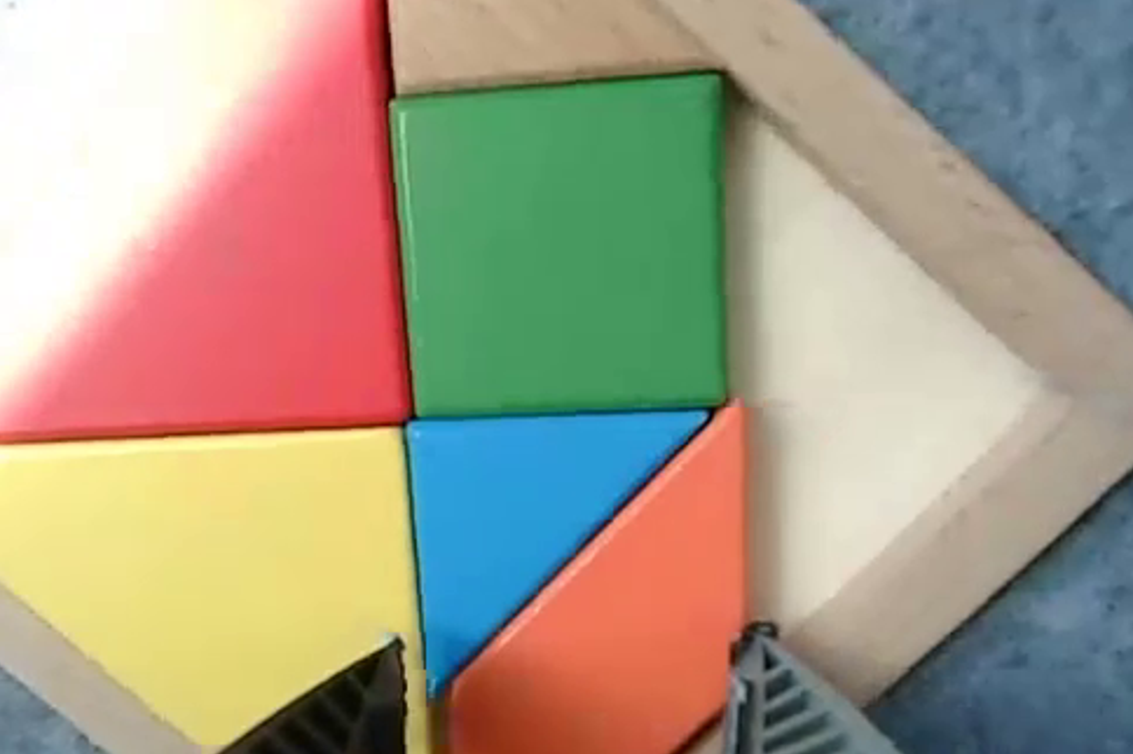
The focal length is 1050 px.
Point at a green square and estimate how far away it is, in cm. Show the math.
Position in the image: (562, 244)
Edge pixels: (558, 84), (574, 412)
Apparent size = sqrt((574 - 558)^2 + (412 - 84)^2) = 328 px
Physical size: about 3.5 cm
Depth = focal length * physical size / apparent size = 1050 * 3.5 / 328 = 11.2 cm
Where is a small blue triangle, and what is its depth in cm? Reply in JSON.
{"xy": [511, 521], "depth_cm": 12.4}
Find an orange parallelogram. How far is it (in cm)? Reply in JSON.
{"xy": [593, 684], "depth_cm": 12.7}
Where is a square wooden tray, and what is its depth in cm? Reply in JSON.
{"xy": [1026, 286], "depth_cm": 11.5}
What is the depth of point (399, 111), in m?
0.12
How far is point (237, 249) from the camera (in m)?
0.12
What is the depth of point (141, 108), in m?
0.12
